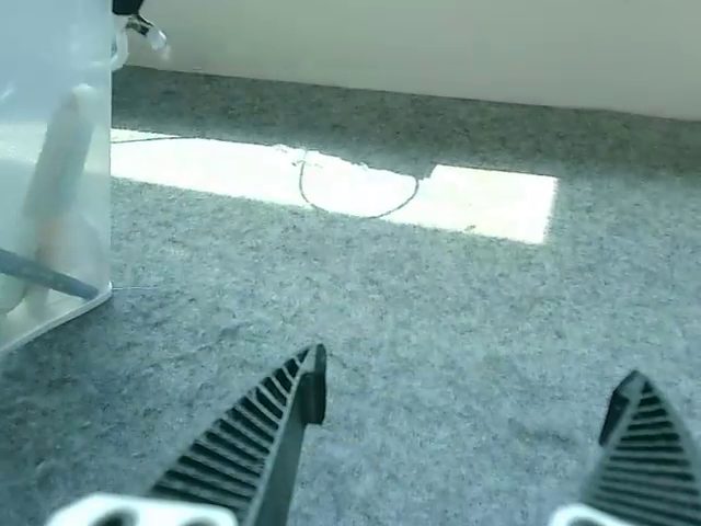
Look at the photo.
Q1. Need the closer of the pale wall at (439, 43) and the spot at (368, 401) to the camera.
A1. the spot at (368, 401)

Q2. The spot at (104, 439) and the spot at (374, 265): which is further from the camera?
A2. the spot at (374, 265)

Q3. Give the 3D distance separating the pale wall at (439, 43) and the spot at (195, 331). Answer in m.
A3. 0.326 m

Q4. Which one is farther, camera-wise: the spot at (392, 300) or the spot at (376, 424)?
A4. the spot at (392, 300)

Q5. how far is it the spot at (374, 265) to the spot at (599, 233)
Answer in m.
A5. 0.164 m

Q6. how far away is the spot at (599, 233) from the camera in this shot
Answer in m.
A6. 0.354 m

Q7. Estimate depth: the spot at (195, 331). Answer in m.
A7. 0.303 m

